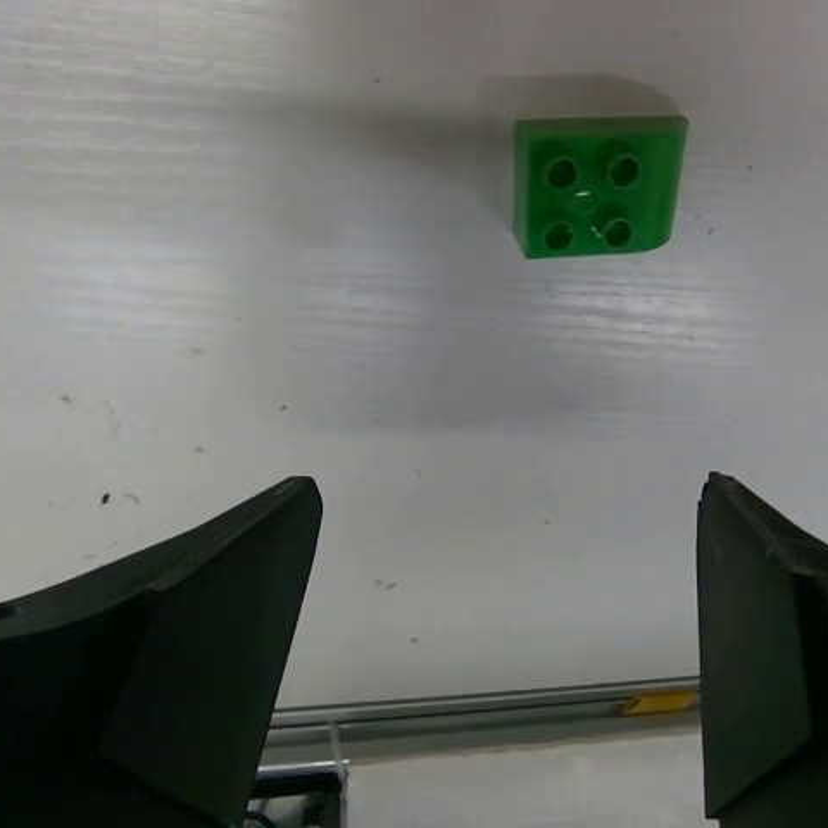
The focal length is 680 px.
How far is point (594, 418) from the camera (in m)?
0.242
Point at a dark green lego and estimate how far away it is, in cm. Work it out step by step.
Location: (597, 180)
Endpoints: (599, 120), (603, 254)
Apparent size = √((603 − 599)² + (254 − 120)²) = 134 px
True size ≈ 3.4 cm
Distance = focal length × true size ÷ apparent size = 680 × 3.4 ÷ 134 = 17.3 cm
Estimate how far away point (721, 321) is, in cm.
22.8
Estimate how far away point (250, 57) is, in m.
0.160
